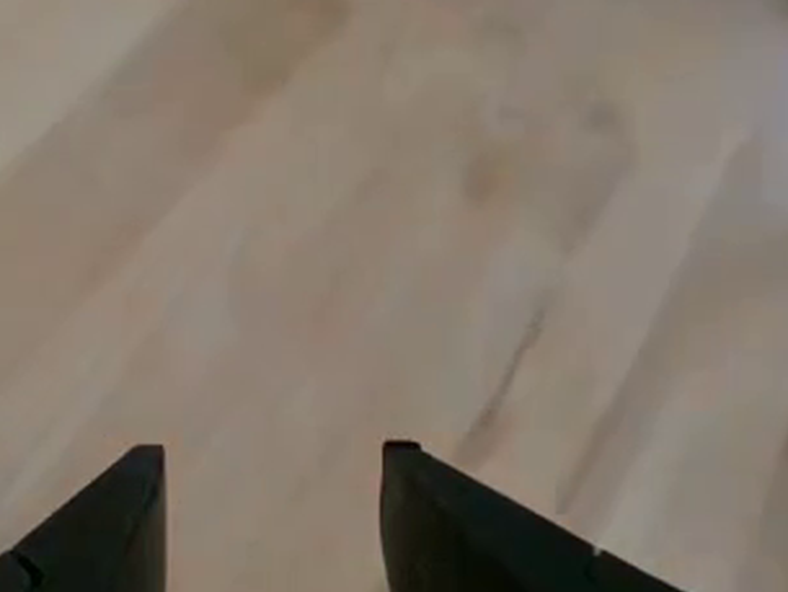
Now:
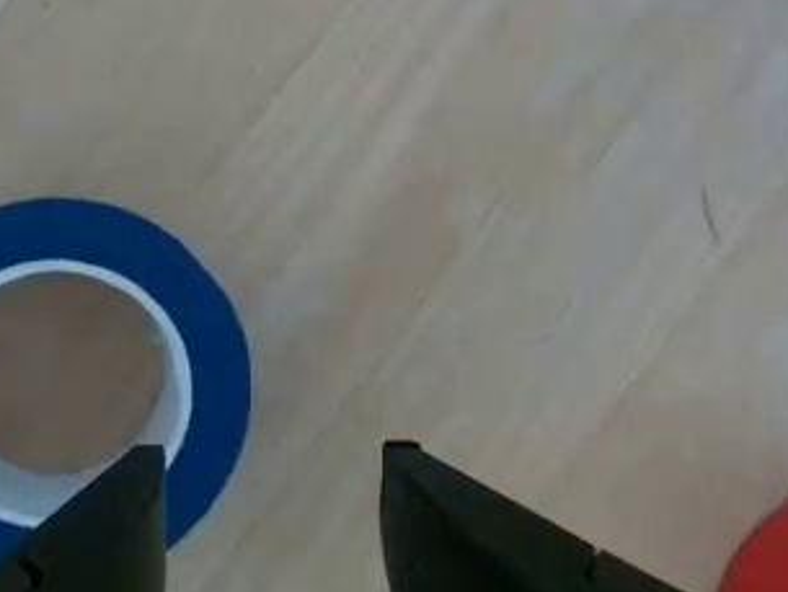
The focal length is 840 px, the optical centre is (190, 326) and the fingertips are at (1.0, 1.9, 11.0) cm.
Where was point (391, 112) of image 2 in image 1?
[73, 405]
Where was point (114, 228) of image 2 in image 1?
out of view
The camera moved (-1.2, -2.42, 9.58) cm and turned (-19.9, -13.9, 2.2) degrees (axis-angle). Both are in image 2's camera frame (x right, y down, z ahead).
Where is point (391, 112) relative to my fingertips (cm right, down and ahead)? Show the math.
In image 1: (73, 405)
Lens distortion: small
With the camera's turn undone = (73, 405) rotated by (19.9, 13.9, -2.2) degrees = (277, 108)
Parallax in x = 277 - 391 = -114 px
Pixels from centre = 277 - 190 = 87 px
Depth = (focal length · move right - pixels from centre · move ahead) / parallax = (840 · (-1.2) - 87 · 9.58) / (-114) = (-1008 - 833.46) / (-114) = -1841.46 / (-114) = 16.2 cm
Right of the camera = (x - centre x) · depth / focal length = (391 - 190) · 16.2 / 840 = 3.9 cm
Down from the camera = (y - centre y) · depth / focal length = (112 - 326) · 16.2 / 840 = -4.1 cm
Offset = (right, down, depth) - fingertips = (3.9, -4.1, 16.2) - (1.0, 1.9, 11.0) = (2.9, -6.0, 5.2) cm
Is that point where the fingertips would close? no
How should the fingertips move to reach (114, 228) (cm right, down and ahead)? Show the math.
In image 1: out of view, so can't triangulate
Depth ≈ 12.6 cm
Right of the camera = (x - centre x) · depth / focal length = (114 - 190) · 12.6 / 840 = -1.1 cm
Down from the camera = (y - centre y) · depth / focal length = (228 - 326) · 12.6 / 840 = -1.5 cm
Offset = (right, down, depth) - fingertips = (-1.1, -1.5, 12.6) - (1.0, 1.9, 11.0) = (-2.1, -3.4, 1.6) cm
Is that point where the fingertips would close? no
